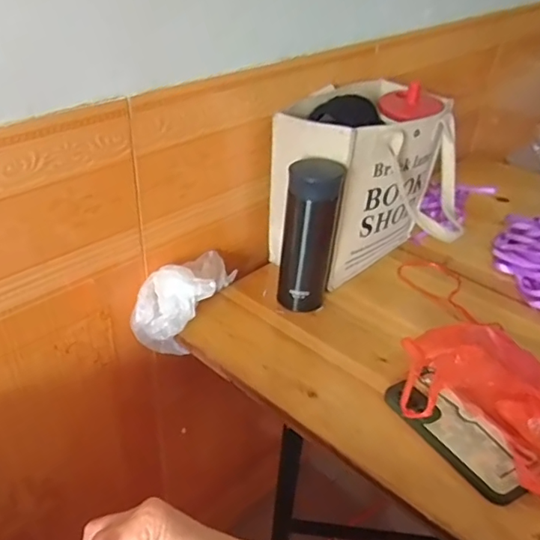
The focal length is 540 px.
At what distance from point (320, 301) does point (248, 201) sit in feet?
0.625

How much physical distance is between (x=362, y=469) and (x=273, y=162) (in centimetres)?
42.1

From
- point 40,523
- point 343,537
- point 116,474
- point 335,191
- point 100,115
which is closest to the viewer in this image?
point 100,115

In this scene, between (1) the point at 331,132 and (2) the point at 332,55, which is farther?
(2) the point at 332,55

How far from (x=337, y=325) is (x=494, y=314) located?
22.9cm

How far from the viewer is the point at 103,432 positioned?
78.6cm

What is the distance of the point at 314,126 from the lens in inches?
27.39

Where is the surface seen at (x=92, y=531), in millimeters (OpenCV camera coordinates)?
(-133, 197, 385)

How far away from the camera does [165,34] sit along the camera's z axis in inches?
34.79

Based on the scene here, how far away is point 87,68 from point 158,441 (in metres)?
0.586

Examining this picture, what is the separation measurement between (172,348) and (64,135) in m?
0.318

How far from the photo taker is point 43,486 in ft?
2.379

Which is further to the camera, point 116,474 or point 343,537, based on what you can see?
point 343,537

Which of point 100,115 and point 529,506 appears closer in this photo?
point 529,506

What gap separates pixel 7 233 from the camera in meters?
0.538

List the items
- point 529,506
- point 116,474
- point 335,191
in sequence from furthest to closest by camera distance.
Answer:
point 116,474 → point 335,191 → point 529,506

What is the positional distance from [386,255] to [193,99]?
0.402 metres

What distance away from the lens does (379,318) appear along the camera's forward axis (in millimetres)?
755

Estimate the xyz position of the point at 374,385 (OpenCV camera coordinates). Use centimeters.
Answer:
(12.1, 13.6, 63.6)

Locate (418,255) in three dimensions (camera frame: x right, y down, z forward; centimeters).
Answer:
(24.1, -2.1, 91.2)

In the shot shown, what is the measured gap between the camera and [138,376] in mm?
779

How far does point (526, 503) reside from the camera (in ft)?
1.685

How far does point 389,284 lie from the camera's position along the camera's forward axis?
82.7cm
